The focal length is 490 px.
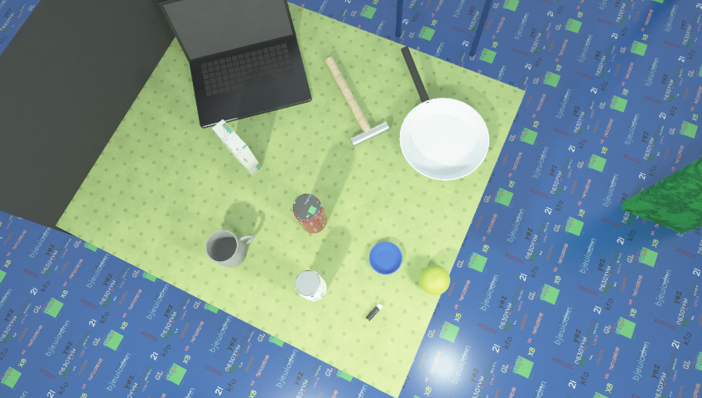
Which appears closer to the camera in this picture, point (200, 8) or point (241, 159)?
point (241, 159)

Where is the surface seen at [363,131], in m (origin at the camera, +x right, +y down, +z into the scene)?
(0.034, -0.190, 1.376)

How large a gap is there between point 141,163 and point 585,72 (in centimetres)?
203.6

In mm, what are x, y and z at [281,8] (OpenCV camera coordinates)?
(-199, -540, 1392)

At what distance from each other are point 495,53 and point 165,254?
1.841m

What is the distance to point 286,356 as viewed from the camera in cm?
206.5

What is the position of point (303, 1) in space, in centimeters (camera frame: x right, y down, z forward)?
(-24.8, -102.9, 255.3)

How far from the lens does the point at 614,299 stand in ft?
6.747

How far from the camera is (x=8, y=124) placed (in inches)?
43.13

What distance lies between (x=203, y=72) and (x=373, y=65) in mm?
507

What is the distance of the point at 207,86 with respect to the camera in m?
1.443

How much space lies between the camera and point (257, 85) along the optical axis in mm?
1435

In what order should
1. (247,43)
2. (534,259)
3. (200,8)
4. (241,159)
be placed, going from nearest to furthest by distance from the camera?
(241,159), (200,8), (247,43), (534,259)

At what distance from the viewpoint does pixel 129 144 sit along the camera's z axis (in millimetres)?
1419

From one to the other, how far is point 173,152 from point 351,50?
60.0 centimetres

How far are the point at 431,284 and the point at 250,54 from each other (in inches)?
33.71

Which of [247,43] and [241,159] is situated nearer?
[241,159]

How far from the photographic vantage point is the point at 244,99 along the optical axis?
1426 mm

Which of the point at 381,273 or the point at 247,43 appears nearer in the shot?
the point at 381,273

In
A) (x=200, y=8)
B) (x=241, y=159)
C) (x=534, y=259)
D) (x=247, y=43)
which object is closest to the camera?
(x=241, y=159)

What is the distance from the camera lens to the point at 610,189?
218.8cm

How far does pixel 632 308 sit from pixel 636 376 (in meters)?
0.268

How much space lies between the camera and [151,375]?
81.70 inches
